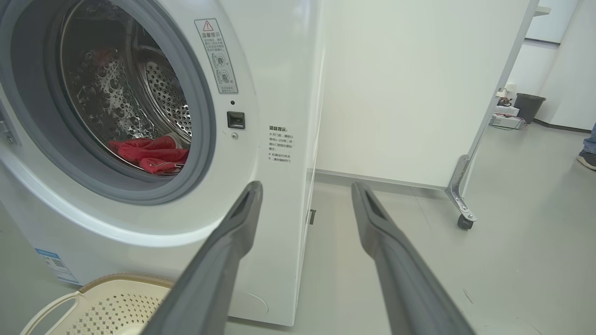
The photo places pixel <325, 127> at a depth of 37.4 inches.
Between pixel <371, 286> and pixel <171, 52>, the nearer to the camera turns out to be pixel <171, 52>.
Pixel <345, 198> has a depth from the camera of 40.5 inches.
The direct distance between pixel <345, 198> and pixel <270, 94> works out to 32.4 inches.
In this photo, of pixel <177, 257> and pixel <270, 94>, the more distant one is pixel <177, 257>.
